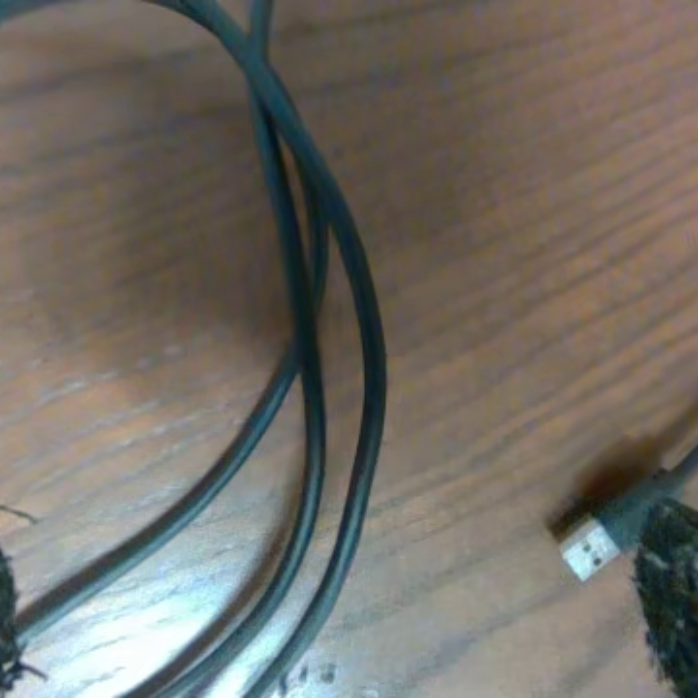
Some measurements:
> Does aligning the hand with the silver-tipped plug at <590, 547> involve moving right?
(A) No
(B) Yes
B
> Forward distance along the approach axis, fingertips to the silver-tipped plug at <590, 547>?
(A) 1.8 cm
(B) 3.7 cm
(C) 2.5 cm
(D) 5.3 cm
D
